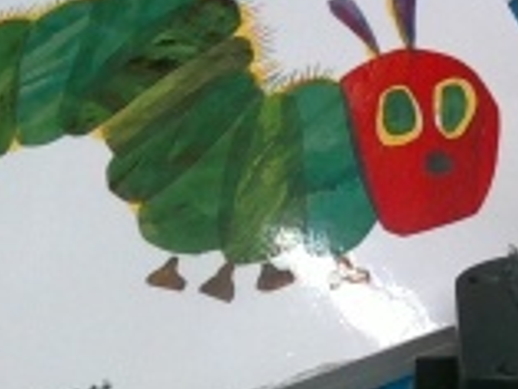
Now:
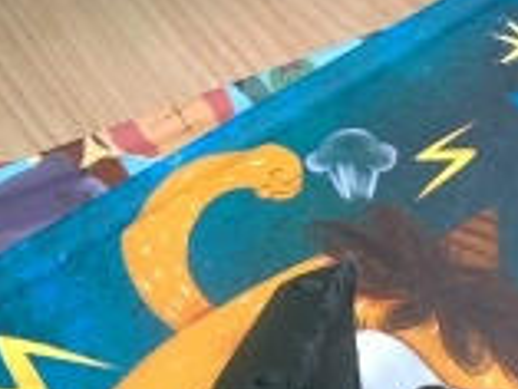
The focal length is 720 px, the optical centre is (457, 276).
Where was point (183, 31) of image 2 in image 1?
out of view
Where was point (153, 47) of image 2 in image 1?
out of view
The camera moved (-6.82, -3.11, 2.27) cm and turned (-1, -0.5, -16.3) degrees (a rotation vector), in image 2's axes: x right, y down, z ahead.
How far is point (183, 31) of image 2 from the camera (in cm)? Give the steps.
In image 1: out of view, so can't triangulate
Estimated depth ≈ 19.8 cm
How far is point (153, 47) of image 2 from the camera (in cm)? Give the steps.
In image 1: out of view, so can't triangulate
Estimated depth ≈ 19.4 cm
